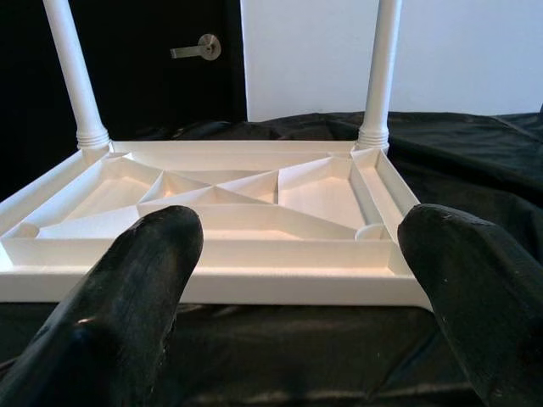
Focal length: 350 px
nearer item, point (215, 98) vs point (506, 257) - point (506, 257)
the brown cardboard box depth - no brown cardboard box in view
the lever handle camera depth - 0.75 meters
